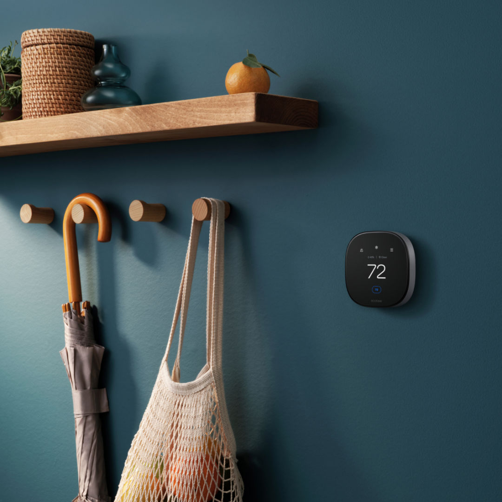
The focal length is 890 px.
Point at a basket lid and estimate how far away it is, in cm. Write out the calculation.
Location: (56, 37)
Edges: (21, 36), (93, 38)
Size in pixels = √((93 - 21)² + (38 - 36)²) = 72 px
True size ≈ 10.9 cm
Depth = focal length · true size / size in pixels = 890 · 10.9 / 72 = 134.7 cm
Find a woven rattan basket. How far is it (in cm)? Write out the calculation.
Location: (55, 71)
Edges: (43, 116), (66, 30)
Size in pixels = √((66 - 43)² + (116 - 30)²) = 89 px
True size ≈ 13.5 cm
Depth = focal length · true size / size in pixels = 890 · 13.5 / 89 = 135.0 cm
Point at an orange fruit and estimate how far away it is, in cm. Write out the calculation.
Location: (248, 76)
Edges: (225, 81), (276, 71)
Size in pixels = √((276 - 225)² + (81 - 71)²) = 52 px
True size ≈ 6.9 cm
Depth = focal length · true size / size in pixels = 890 · 6.9 / 52 = 118.1 cm
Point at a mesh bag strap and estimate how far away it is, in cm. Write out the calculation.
Location: (212, 291)
Edges: (179, 380), (212, 199)
Size in pixels = √((212 - 179)² + (380 - 199)²) = 184 px
True size ≈ 26.1 cm
Depth = focal length · true size / size in pixels = 890 · 26.1 / 184 = 126.2 cm
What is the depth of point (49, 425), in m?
1.523
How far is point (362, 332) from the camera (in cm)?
119.5
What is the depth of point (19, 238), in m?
1.547
